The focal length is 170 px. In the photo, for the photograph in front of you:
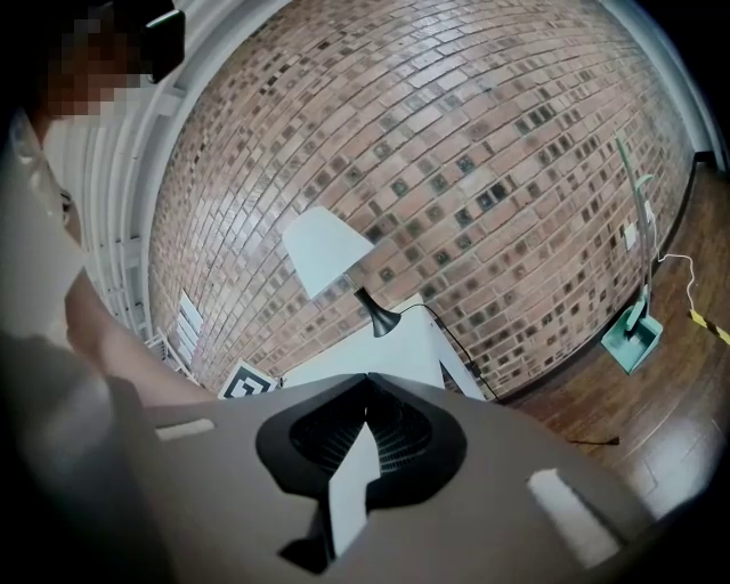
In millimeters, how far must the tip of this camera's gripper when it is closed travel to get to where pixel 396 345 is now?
275

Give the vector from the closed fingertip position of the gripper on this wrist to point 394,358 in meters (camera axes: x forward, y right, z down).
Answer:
(0.219, 0.065, 0.084)

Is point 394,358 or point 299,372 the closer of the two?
point 394,358

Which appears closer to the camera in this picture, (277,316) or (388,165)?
(388,165)

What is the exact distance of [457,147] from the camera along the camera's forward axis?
365mm

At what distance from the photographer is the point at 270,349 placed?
80.5 cm

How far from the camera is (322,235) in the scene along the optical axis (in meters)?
0.360

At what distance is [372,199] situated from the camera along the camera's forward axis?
1.546 ft

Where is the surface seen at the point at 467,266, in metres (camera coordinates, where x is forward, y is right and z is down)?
(0.471, 0.308, -0.072)

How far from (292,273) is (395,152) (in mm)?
532

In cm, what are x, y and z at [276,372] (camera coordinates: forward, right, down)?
(86.7, -50.8, 47.4)

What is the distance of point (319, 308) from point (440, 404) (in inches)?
24.13

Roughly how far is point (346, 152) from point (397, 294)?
478 mm

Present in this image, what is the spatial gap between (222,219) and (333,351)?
76.7 cm

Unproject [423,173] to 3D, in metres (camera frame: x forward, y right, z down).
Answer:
(0.415, 0.165, -0.327)

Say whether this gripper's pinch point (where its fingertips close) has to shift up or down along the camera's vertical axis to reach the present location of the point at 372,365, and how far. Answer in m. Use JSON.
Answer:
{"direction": "down", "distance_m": 0.113}

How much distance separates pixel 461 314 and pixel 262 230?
782 mm

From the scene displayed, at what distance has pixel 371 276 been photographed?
1.816 ft

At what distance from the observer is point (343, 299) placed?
1.984 ft

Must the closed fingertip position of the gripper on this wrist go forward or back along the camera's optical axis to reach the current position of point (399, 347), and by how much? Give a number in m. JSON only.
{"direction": "forward", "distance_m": 0.240}

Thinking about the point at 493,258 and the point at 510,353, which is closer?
the point at 493,258

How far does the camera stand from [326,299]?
24.49 inches

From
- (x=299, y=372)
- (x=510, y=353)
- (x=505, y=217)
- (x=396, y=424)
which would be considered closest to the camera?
(x=396, y=424)

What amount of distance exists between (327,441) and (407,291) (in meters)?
0.503

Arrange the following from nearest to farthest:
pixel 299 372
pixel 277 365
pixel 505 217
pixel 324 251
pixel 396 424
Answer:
pixel 396 424 → pixel 324 251 → pixel 505 217 → pixel 299 372 → pixel 277 365

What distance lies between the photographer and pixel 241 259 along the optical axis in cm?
66.0

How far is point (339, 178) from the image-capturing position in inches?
18.49
